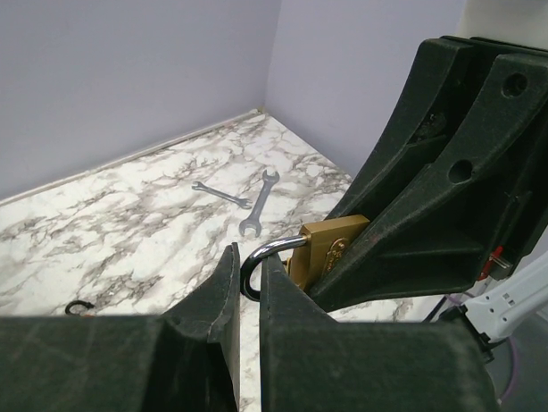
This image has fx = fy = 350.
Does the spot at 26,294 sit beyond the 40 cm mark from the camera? Yes.
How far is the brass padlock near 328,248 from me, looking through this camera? Its depth is about 14.7 cm.
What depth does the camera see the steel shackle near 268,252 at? Maybe 13.5 cm.
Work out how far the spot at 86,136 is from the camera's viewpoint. It's 75.4 cm away.
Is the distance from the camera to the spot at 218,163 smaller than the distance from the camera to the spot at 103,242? No.
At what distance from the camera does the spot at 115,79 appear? The spot at 115,79 sits about 72.2 cm away.
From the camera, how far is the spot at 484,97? 12.6 cm or so.
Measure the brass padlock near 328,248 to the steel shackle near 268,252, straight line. That's roughly 2.8 cm.
